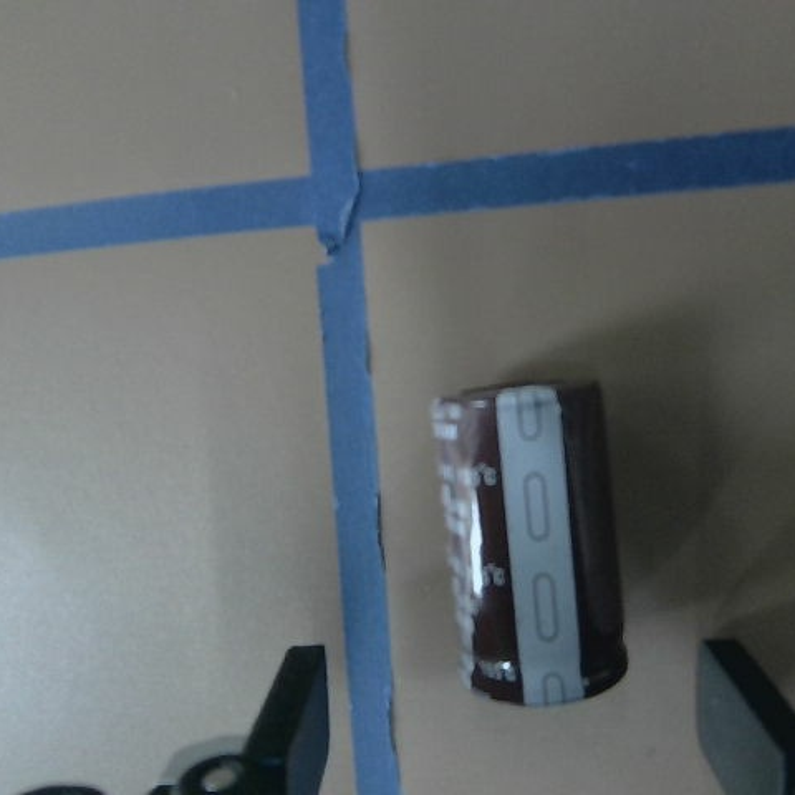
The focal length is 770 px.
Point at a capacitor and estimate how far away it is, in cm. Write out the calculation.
Location: (522, 462)
Opposite edges: (514, 385), (550, 703)
Span in pixels = √((550 - 514)² + (703 - 385)²) = 320 px
Physical span ≈ 5.1 cm
Depth = focal length × physical span / span in pixels = 770 × 5.1 / 320 = 12.3 cm
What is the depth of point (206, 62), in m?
0.16
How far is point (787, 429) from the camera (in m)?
0.14
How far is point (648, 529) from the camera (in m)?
0.15
